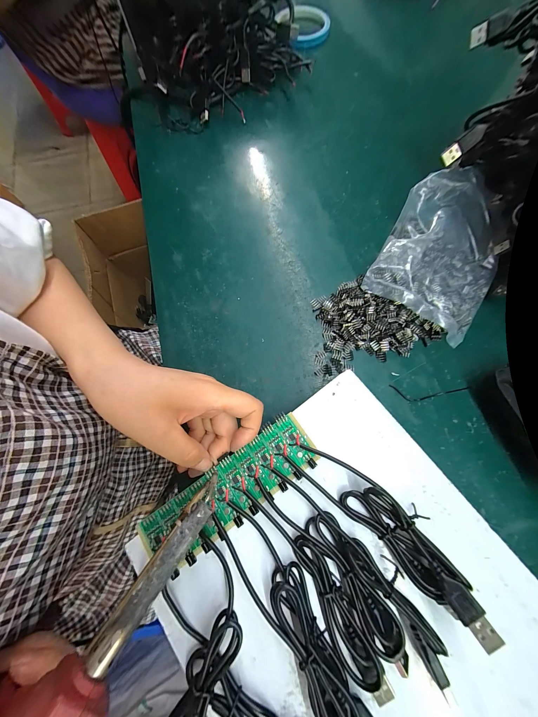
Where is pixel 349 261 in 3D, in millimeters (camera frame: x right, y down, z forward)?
(94, -113, 275)

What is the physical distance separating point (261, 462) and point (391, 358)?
16.6cm

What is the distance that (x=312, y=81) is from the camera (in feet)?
1.142

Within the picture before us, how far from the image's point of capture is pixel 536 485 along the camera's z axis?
0.206 meters

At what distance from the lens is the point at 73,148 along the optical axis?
1176mm

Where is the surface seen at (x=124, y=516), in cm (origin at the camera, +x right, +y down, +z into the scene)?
(-15.8, 17.3, 25.8)

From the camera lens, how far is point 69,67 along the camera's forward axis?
1.867ft

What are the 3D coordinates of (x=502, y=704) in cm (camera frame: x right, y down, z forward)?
(14.2, 21.1, 14.4)

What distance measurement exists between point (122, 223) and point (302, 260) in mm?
634

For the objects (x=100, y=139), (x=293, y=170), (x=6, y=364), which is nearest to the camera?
(x=6, y=364)

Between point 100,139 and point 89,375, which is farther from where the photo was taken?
point 100,139

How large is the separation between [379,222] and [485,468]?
285 mm

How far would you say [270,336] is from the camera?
9.86 inches

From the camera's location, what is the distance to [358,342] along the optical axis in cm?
24.2

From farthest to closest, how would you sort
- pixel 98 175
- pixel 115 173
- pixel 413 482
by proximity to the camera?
1. pixel 98 175
2. pixel 115 173
3. pixel 413 482

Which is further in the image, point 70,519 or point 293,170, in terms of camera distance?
point 293,170

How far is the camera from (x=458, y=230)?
26.2 centimetres

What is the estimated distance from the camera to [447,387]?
23.2 cm

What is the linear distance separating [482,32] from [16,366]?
47.9 cm

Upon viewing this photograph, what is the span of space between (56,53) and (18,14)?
0.063 m

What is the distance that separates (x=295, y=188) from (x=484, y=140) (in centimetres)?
18.8

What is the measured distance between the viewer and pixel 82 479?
0.162 meters

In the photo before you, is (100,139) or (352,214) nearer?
(352,214)
